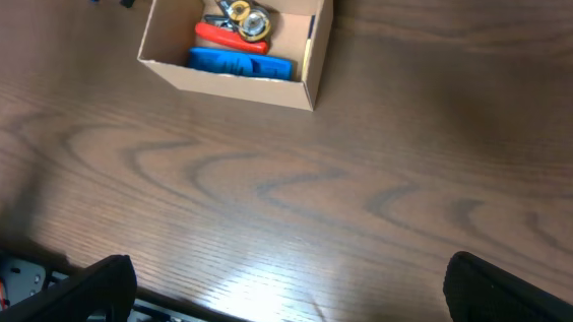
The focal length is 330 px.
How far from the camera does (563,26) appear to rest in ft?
1.27

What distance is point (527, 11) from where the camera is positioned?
1.300ft

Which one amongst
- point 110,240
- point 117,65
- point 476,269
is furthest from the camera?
point 117,65

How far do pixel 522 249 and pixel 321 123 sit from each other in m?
0.27

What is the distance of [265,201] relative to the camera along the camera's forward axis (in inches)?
16.29

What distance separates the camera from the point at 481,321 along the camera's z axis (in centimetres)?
7.8

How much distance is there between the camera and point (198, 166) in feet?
1.43

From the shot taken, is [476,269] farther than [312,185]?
No

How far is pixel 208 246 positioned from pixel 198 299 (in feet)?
0.21

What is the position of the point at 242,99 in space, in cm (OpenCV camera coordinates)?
(-5.8, -8.2, 43.5)

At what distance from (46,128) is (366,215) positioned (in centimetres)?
47.1

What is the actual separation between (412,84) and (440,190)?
0.13m

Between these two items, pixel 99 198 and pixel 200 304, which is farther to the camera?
pixel 99 198

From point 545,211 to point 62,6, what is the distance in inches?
28.32

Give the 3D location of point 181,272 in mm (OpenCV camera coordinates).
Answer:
(-133, 141, 418)

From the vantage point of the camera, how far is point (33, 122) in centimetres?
48.6

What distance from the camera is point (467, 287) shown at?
8.2cm

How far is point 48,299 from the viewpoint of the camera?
0.07 meters

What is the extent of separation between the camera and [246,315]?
0.40 meters

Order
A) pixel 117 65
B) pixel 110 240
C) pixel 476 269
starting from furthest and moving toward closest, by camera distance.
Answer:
pixel 117 65 → pixel 110 240 → pixel 476 269

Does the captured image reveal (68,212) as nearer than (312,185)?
No

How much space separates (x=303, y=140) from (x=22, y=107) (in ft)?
1.41

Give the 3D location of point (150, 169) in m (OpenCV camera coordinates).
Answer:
(-0.183, 0.011, 0.445)
